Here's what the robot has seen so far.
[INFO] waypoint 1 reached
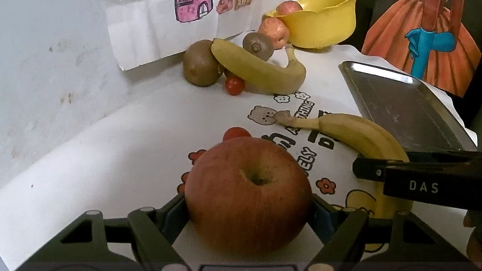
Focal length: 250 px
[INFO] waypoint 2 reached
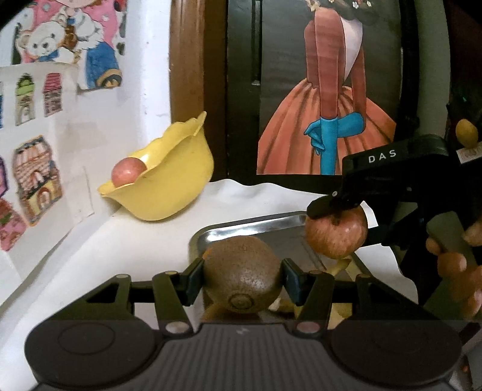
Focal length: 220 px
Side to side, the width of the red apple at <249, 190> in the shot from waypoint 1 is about 64 millimeters.
